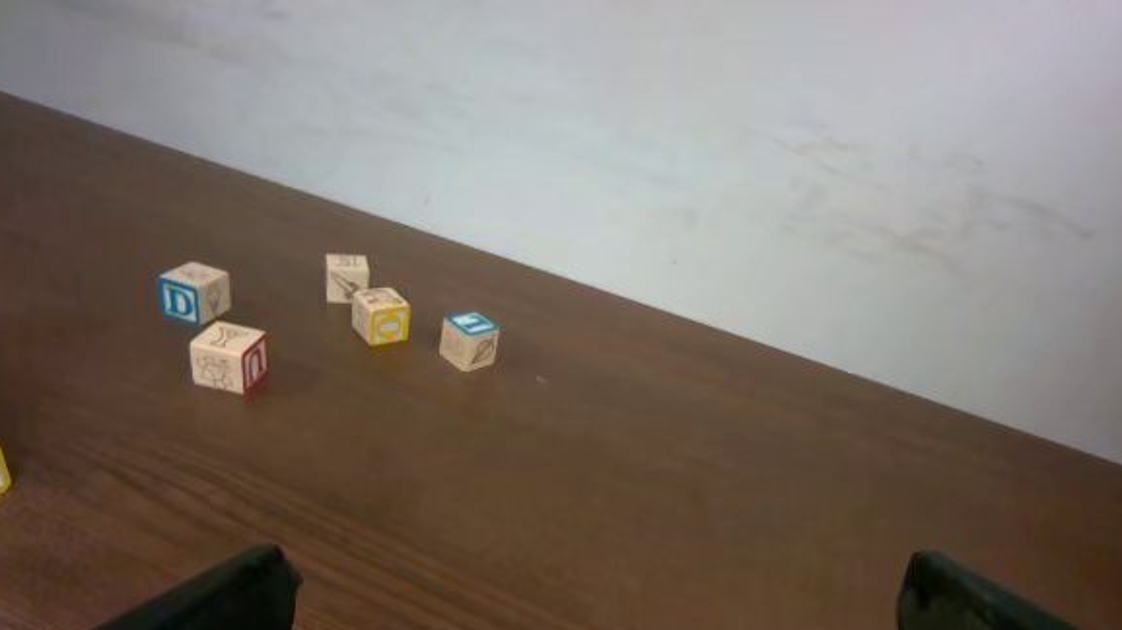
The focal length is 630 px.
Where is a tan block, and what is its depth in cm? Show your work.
Position in the image: (230, 350)
Edges: (221, 389), (236, 325)
Apparent span = √((236 − 221)² + (389 − 325)²) = 66 px
Actual span ≈ 3.9 cm
Distance from the camera = focal length × actual span / apparent span = 630 × 3.9 / 66 = 37.2 cm
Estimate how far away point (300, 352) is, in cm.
43.1
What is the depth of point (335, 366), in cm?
42.7
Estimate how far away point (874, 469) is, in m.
0.468
